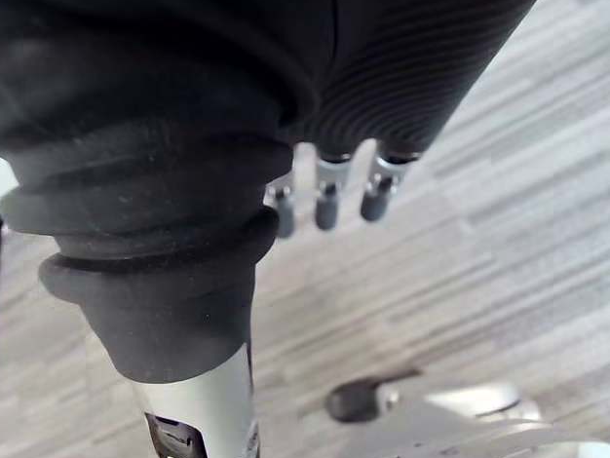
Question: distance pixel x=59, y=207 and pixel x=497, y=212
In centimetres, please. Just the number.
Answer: 63.2

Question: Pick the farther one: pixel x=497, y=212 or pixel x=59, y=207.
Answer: pixel x=497, y=212

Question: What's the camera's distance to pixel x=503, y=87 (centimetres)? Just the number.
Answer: 64.2

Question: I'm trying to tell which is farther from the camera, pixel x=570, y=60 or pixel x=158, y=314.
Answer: pixel x=570, y=60

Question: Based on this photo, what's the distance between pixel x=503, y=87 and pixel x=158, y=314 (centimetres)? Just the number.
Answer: 79.7

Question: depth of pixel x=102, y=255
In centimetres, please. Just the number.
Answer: 6.2

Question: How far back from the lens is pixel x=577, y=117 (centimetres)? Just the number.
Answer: 57.6

